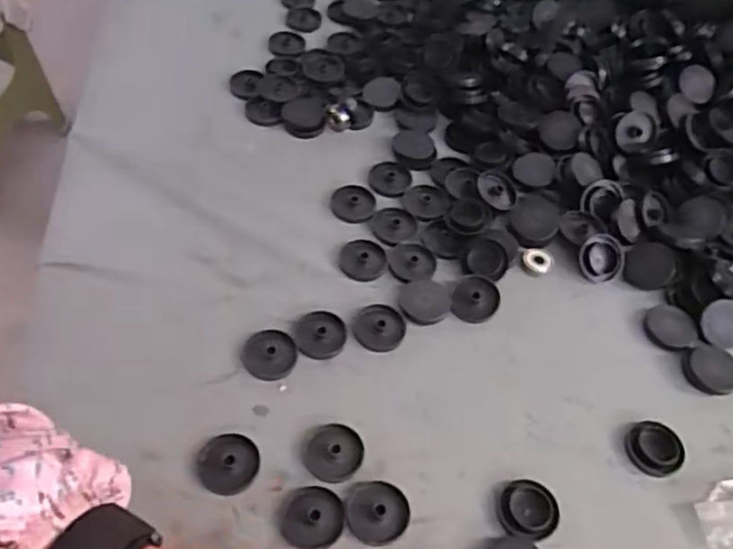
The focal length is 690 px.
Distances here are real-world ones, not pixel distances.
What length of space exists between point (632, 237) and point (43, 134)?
51.60 inches

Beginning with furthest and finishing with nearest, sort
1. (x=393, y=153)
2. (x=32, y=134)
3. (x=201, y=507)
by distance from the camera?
(x=32, y=134) > (x=393, y=153) > (x=201, y=507)

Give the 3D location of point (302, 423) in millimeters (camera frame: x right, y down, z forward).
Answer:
(-37, 86, 398)

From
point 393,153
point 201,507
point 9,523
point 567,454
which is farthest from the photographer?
point 393,153

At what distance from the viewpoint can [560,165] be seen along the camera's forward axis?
1.724 feet

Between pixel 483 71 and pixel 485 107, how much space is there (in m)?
0.046

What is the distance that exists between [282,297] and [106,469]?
173mm

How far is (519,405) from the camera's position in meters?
0.420

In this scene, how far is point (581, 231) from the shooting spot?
495mm

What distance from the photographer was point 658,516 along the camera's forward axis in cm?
38.6

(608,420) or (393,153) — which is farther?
(393,153)

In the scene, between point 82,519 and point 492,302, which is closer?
point 82,519

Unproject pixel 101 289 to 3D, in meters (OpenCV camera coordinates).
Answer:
(-0.169, 0.010, 0.440)

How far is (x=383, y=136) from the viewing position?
55.4cm

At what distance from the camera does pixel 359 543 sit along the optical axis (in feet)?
1.183

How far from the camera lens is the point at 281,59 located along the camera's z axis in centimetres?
59.2

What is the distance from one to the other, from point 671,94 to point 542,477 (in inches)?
13.68

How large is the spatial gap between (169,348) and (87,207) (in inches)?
5.22

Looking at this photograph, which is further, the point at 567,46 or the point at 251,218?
the point at 567,46

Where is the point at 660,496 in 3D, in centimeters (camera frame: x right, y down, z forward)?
(16.7, 12.6, 39.3)

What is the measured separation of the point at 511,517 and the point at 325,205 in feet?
0.811

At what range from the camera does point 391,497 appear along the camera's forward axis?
0.374 m

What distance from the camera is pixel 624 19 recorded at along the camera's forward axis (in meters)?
0.598
